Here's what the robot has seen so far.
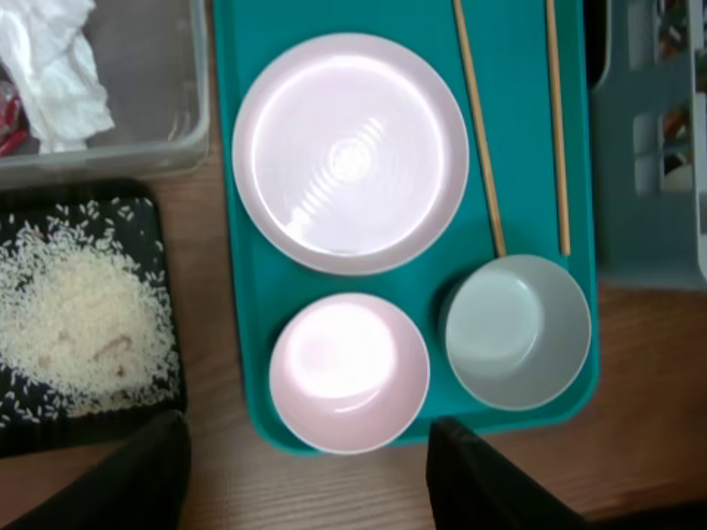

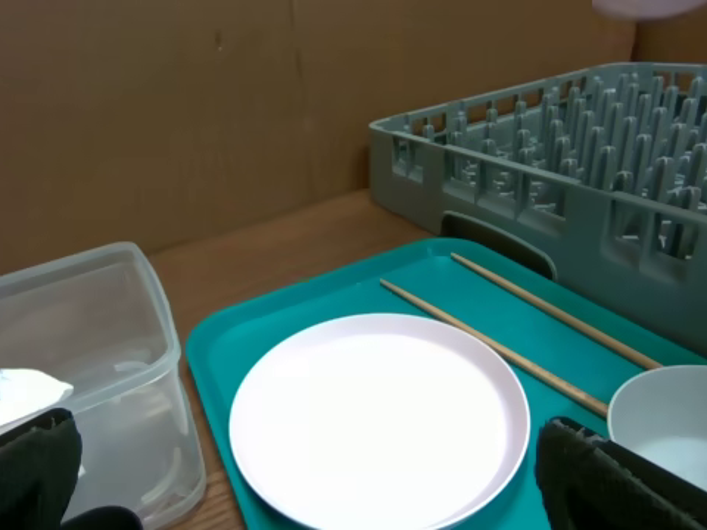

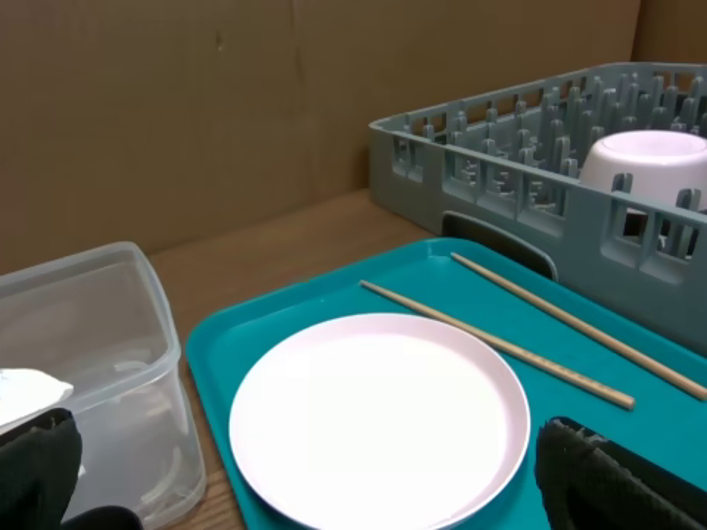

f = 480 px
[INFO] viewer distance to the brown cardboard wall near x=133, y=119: 51.8 centimetres
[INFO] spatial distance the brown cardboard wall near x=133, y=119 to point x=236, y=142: 12.3 centimetres
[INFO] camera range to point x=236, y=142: 58.7 centimetres
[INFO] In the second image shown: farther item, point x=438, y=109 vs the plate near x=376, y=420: point x=438, y=109
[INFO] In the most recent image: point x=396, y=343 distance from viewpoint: 37.5 centimetres
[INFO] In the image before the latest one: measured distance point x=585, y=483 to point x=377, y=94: 63.9 centimetres
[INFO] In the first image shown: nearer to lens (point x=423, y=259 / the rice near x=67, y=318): the rice near x=67, y=318
